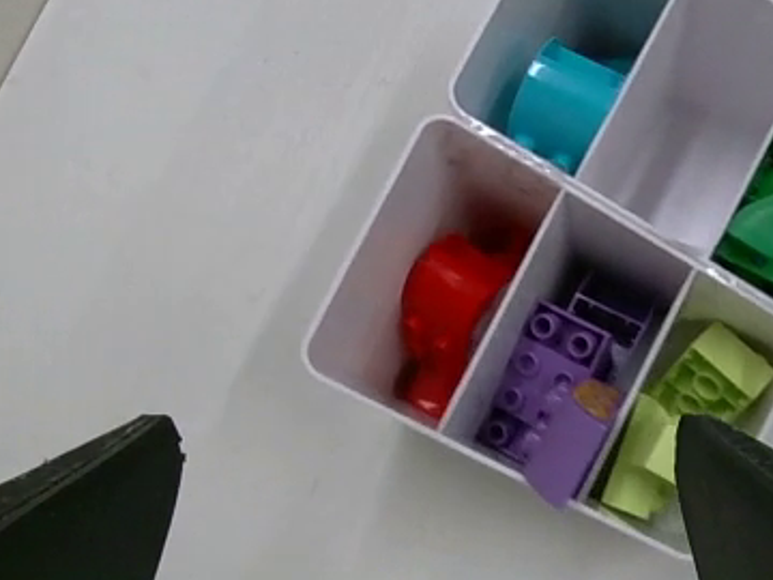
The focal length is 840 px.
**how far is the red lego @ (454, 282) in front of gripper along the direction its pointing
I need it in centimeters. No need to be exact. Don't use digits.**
thirteen centimetres

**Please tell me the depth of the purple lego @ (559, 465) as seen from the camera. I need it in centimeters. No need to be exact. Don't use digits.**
twenty-seven centimetres

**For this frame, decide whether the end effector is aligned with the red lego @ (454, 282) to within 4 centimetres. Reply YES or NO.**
NO

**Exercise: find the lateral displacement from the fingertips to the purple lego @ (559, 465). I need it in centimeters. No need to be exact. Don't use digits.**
four centimetres to the right

